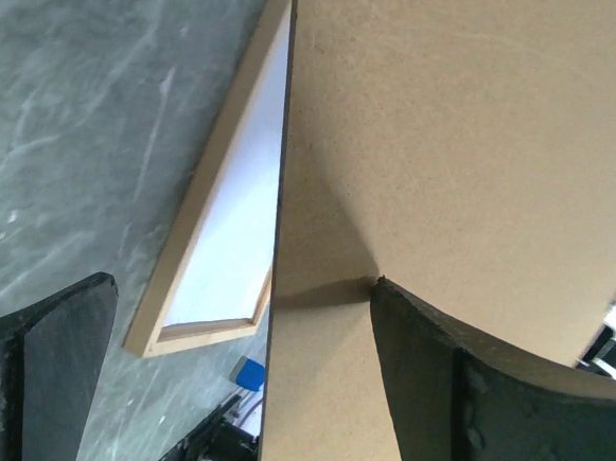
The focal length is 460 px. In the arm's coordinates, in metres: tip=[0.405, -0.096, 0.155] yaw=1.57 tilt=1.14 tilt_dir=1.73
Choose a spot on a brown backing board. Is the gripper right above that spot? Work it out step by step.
Brown backing board: pixel (499, 99)
Spot straight below the gripper: (240, 283)
Error right in the image ≈ 0.060 m
Error up in the image ≈ 0.051 m
Image right, in the arm's axes = (cos(yaw), sin(yaw)) = (cos(1.57), sin(1.57)) = (0.001, 1.000)
Image up, in the arm's axes = (-sin(yaw), cos(yaw)) = (-1.000, 0.001)
Move = error right × image right + error up × image up = 0.060 × (0.001, 1.000) + 0.051 × (-1.000, 0.001) = (-0.051, 0.060) m
Goal = tip + move = (0.405, -0.096) + (-0.051, 0.060) = (0.354, -0.036) m
Distance to move = √((-0.051)² + 0.060²) = 0.079 m
Lined up (within 0.02 m)? 0.079 ≥ 0.02, so no
